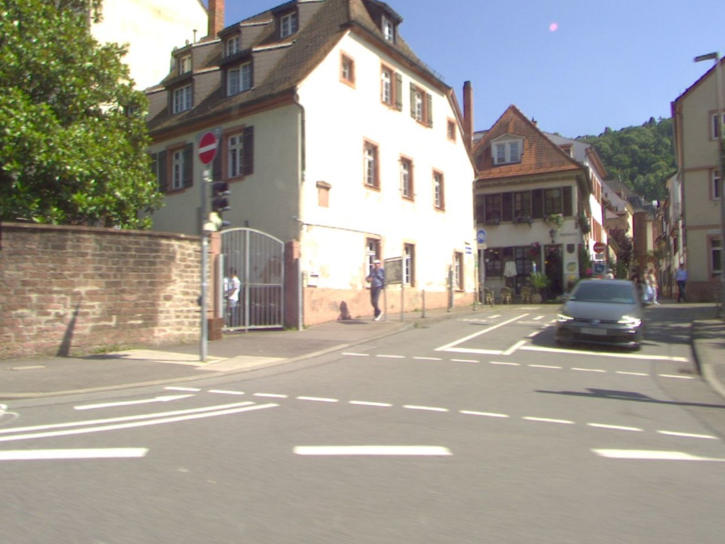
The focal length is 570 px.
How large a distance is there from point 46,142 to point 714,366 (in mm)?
14135

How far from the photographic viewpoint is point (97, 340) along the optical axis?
1132 centimetres

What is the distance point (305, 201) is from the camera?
1648 centimetres

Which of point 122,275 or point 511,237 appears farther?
point 511,237

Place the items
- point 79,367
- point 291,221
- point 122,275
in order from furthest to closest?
point 291,221 > point 122,275 > point 79,367

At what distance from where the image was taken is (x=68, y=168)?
12152mm

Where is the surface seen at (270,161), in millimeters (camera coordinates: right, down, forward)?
(-2796, -3217, 17106)

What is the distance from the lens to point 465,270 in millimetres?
25571

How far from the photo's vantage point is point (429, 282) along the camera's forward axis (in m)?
22.6

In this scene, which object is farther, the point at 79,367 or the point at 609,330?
the point at 609,330

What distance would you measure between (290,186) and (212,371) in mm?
8457

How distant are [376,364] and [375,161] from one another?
37.1 ft

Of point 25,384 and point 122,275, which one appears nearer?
point 25,384

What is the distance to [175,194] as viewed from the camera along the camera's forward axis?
774 inches

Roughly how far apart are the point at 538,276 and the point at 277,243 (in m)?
18.1

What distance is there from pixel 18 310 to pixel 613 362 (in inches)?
448

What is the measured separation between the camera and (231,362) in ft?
32.7

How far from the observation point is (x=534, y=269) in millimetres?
29959

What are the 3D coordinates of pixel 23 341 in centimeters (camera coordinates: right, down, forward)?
(-647, 128, 1062)

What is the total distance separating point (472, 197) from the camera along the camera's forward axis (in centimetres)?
2670

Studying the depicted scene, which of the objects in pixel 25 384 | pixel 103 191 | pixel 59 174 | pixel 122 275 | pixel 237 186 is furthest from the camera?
pixel 237 186

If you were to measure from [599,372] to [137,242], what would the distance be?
9.37m

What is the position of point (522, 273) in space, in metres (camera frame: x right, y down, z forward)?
(8.79, 0.06, 31.70)
